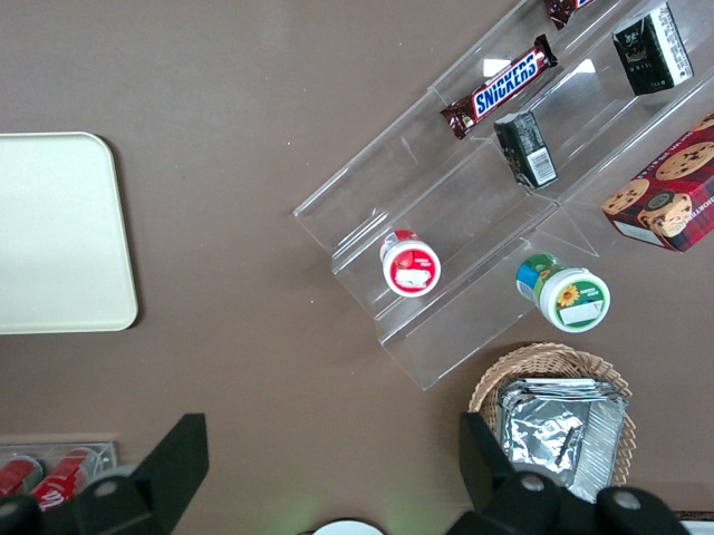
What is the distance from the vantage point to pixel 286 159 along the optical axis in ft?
1.779

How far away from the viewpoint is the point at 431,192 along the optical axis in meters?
0.554

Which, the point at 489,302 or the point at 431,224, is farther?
the point at 431,224

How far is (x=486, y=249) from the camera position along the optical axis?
0.567 m

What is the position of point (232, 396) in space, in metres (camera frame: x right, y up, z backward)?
(-0.185, -0.187, -0.626)

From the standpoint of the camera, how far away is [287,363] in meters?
0.615

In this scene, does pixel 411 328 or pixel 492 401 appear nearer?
pixel 411 328

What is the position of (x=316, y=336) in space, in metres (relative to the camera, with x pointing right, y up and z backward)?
(-0.065, -0.098, -0.605)

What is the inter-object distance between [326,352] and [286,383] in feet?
0.244

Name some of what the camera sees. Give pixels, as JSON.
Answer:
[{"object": "cream tray", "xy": [57, 234]}]

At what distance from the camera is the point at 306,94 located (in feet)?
1.713

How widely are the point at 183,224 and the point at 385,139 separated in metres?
0.275

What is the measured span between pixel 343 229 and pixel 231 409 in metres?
0.306

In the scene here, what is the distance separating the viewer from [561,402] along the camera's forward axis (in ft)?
1.909

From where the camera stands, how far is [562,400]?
1.883ft

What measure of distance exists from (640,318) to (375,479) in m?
0.443

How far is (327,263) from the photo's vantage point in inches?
22.78

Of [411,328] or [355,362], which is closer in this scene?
[411,328]
